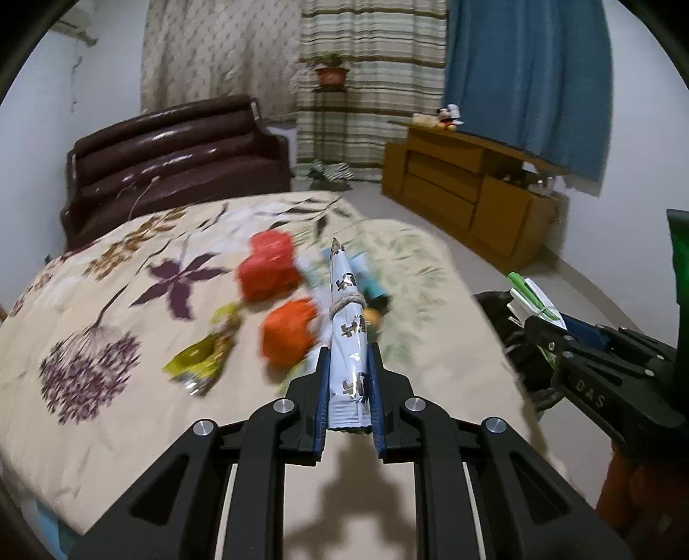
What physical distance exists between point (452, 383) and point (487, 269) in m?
1.423

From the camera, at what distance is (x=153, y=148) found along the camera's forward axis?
4.977 ft

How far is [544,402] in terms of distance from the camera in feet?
0.877

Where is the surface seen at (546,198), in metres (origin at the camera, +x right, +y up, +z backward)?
(1.081, 0.498, -1.081)

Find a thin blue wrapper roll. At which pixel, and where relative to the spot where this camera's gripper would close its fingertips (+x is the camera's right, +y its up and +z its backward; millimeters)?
(348, 340), offset (0, 13, 17)

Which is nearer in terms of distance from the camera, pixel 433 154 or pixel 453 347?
pixel 453 347

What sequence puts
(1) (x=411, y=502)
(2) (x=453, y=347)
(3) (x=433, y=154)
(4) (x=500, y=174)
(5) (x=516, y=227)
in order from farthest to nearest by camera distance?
(3) (x=433, y=154), (4) (x=500, y=174), (5) (x=516, y=227), (2) (x=453, y=347), (1) (x=411, y=502)

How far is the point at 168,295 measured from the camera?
242 mm

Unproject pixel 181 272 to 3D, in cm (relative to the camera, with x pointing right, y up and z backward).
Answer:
(-20.2, 2.1, -27.4)

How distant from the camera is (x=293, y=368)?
17.4 cm

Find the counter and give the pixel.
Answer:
(129, 414)

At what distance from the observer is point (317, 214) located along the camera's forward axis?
0.429 metres

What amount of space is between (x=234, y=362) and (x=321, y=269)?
0.467ft

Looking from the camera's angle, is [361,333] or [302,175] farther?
[302,175]

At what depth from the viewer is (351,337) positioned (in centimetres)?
11.5

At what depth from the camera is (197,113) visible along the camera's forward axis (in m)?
1.666

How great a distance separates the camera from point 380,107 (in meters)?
1.996

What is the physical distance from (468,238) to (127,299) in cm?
167.9

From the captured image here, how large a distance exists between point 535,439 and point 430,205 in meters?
1.796
